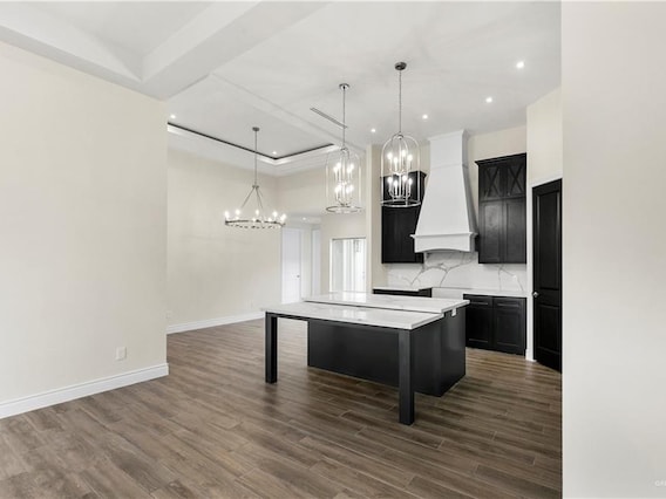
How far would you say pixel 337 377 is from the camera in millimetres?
3865

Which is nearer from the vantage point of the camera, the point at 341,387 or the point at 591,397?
the point at 591,397

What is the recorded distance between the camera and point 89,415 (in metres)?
3.00

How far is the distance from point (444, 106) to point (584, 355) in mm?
4016

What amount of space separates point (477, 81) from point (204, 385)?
4567 millimetres

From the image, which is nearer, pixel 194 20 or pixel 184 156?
pixel 194 20

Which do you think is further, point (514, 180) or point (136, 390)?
point (514, 180)

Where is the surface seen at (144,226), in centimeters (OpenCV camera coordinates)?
(-210, -26, 393)

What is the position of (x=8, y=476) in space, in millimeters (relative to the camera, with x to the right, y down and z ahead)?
(-1960, 1376, 2162)

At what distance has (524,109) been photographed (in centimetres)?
463

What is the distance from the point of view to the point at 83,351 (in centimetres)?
346

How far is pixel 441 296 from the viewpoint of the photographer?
5.80 meters

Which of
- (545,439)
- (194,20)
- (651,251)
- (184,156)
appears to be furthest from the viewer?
(184,156)

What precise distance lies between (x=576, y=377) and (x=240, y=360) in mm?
4009

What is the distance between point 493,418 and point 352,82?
12.3 ft

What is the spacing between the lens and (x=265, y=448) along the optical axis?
2399mm

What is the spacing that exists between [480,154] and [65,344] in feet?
19.6

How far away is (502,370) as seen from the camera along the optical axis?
4.04 metres

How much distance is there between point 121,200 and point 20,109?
106 cm

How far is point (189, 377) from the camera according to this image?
3.93 m

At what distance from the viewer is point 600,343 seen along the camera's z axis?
1349mm

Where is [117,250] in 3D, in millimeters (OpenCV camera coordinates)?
(-2262, 6, 3714)

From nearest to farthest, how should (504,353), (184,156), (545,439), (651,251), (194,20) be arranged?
(651,251), (545,439), (194,20), (504,353), (184,156)
